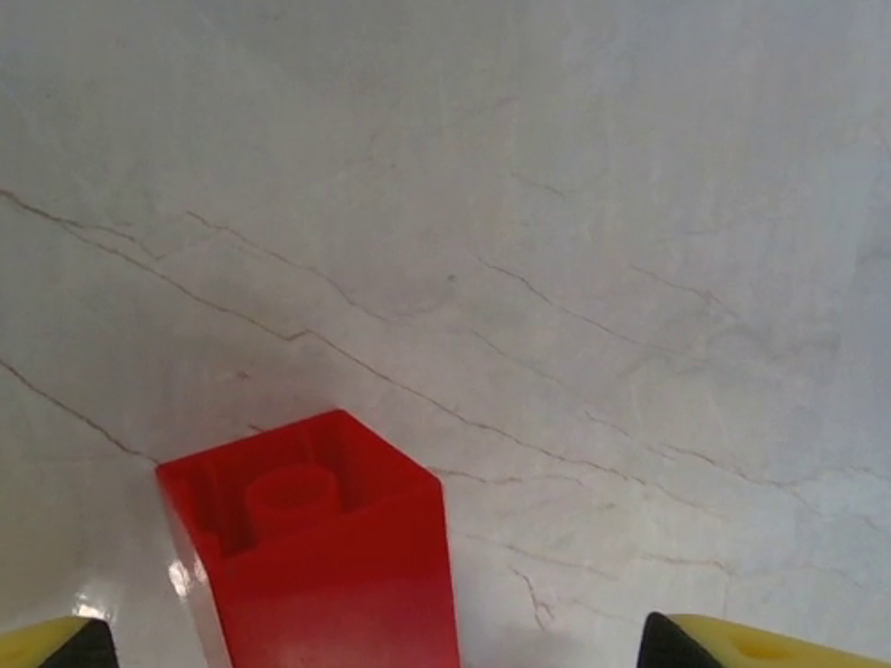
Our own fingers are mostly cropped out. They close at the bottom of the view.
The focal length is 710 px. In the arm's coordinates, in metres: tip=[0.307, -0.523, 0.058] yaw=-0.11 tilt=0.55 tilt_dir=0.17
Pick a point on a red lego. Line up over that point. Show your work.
Red lego: at (315, 528)
Going straight down, the gripper lands at: (377, 653)
Error right in the image ≈ -0.007 m
Error up in the image ≈ 0.019 m
Image right, in the arm's axes = (cos(yaw), sin(yaw)) = (cos(-0.11), sin(-0.11)) = (0.994, -0.110)
Image up, in the arm's axes = (-sin(yaw), cos(yaw)) = (0.110, 0.994)
Move = error right × image right + error up × image up = -0.007 × (0.994, -0.110) + 0.019 × (0.110, 0.994) = (-0.005, 0.020) m
Goal = tip + move = (0.307, -0.523) + (-0.005, 0.020) = (0.302, -0.503) m
Length of the move = √((-0.005)² + 0.020²) = 0.021 m
Lined up before the move (within 0.02 m)? 0.021 ≥ 0.02, so no
